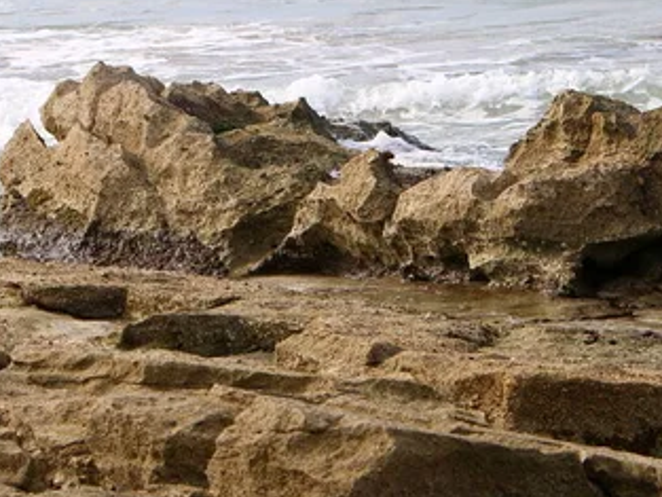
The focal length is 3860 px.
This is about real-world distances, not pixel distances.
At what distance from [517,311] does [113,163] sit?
130 inches

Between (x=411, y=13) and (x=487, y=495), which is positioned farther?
(x=411, y=13)

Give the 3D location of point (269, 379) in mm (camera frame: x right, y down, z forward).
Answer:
(-163, 350, 10300)

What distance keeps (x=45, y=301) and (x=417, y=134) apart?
413 inches

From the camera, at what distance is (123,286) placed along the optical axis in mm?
13426

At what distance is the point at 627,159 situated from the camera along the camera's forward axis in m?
15.9

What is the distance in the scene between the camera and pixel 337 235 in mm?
16412

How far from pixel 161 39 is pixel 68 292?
18121mm

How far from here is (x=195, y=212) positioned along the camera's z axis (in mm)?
16930

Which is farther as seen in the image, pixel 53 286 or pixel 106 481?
pixel 53 286

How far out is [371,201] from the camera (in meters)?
16.2

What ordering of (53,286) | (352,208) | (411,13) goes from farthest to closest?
(411,13) > (352,208) > (53,286)

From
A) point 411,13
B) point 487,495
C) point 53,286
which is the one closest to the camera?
point 487,495

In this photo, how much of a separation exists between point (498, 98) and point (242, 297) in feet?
40.1

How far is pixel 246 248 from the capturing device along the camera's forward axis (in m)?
16.8

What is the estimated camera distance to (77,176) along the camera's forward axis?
58.2 feet

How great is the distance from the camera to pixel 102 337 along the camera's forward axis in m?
12.3

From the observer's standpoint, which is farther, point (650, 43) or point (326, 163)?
point (650, 43)

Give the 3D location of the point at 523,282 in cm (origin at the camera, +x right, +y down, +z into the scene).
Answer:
(77, 14, 1541)

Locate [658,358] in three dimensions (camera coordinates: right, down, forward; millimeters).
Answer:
(1028, 345, 12079)

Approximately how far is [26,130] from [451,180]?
3461 mm

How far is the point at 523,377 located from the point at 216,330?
1.78m

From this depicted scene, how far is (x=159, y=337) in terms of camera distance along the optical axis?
38.3ft
